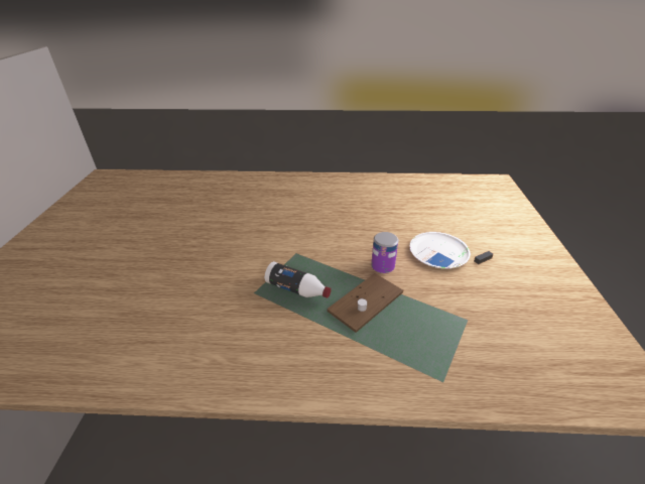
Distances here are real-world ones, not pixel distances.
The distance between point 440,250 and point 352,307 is 16 inches.
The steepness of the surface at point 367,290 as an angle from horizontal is 0 deg.
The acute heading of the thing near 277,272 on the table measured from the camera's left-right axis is 28 deg.
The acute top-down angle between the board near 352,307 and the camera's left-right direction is 45 deg.
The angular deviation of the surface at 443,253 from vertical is 90 deg.
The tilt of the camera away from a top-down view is 53 deg.
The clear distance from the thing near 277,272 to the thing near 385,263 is 7 inches.
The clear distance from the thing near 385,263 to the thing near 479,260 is 10 inches.
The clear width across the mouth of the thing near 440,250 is 7 inches.
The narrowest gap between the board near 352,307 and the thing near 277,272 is 1 inch.
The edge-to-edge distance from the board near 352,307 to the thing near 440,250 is 6 inches.
